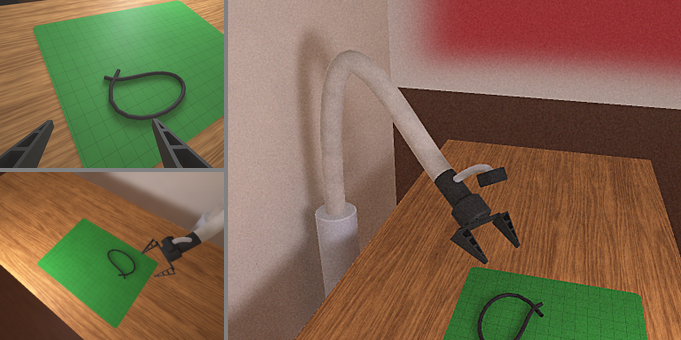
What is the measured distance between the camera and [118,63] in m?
0.239

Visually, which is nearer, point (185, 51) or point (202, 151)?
point (202, 151)

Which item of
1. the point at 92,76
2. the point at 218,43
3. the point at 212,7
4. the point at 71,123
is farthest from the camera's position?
the point at 212,7

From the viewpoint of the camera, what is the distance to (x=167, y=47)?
0.920 ft

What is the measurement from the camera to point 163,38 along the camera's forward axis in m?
0.295

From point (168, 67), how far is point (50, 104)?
0.215 metres

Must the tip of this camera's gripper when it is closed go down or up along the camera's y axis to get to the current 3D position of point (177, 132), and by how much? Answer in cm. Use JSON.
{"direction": "down", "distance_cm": 3.3}

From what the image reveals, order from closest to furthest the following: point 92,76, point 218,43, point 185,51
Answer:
1. point 92,76
2. point 185,51
3. point 218,43

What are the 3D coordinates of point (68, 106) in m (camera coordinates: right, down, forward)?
(-0.061, 0.031, 0.186)

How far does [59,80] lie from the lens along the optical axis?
0.674ft

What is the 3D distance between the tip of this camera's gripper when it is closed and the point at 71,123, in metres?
0.071

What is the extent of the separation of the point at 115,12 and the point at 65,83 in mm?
226

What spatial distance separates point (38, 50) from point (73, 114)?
135mm

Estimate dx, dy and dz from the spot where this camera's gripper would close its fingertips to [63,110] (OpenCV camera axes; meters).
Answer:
(-0.058, 0.002, 0.060)

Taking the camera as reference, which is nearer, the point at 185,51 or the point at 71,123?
the point at 71,123

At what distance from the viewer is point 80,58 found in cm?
23.4

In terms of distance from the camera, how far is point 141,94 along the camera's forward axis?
21.2 cm

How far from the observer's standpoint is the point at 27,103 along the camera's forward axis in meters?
0.181

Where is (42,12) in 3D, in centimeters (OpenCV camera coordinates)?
(-15.1, -15.6, 28.7)

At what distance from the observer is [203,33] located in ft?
1.068

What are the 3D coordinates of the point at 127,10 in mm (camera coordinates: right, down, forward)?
(39, -185, 333)

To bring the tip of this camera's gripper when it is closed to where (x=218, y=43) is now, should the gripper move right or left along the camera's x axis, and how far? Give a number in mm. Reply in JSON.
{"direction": "right", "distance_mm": 262}

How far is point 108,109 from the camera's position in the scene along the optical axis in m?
0.191

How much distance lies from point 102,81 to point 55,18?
0.615ft

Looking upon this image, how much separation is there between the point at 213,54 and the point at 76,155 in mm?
333

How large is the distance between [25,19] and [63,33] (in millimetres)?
88
